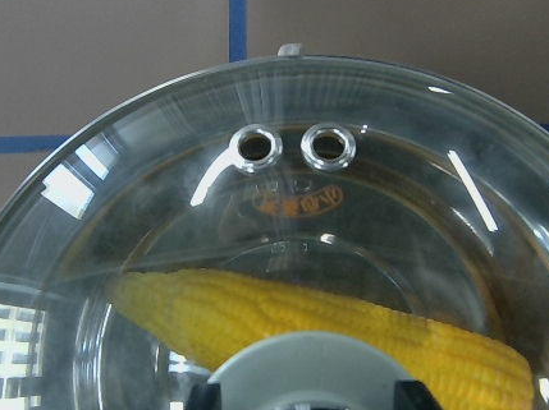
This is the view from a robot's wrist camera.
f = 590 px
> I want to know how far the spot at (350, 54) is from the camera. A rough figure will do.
34 centimetres
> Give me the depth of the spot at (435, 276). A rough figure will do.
28 centimetres
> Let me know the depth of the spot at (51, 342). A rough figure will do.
23 centimetres
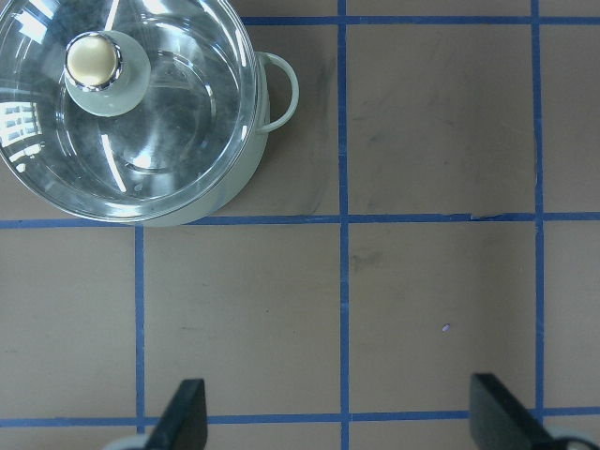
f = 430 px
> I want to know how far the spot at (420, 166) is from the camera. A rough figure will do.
52 centimetres
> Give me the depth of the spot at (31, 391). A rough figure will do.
51 centimetres
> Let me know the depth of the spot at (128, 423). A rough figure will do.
52 centimetres
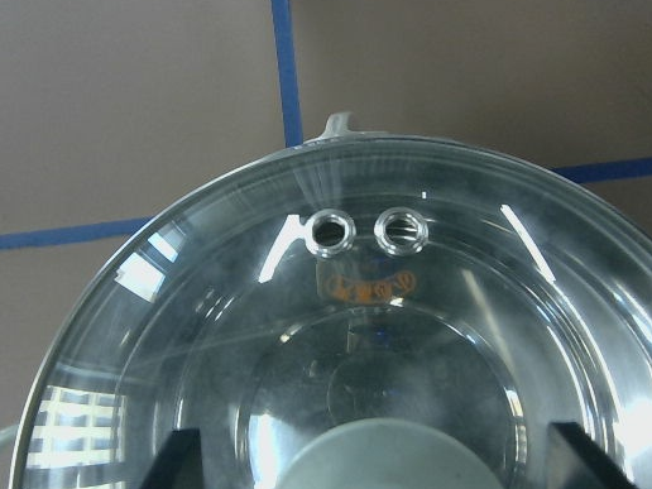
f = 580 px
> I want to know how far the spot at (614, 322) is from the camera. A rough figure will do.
21 centimetres
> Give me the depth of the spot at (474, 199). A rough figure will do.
21 centimetres
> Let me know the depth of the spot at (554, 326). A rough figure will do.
24 centimetres
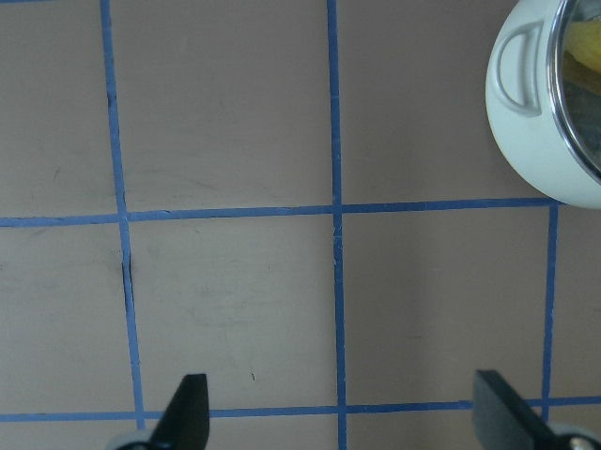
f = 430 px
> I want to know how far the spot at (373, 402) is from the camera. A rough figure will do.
51 centimetres
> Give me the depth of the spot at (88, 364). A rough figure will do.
51 centimetres
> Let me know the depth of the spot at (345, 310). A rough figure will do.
50 centimetres
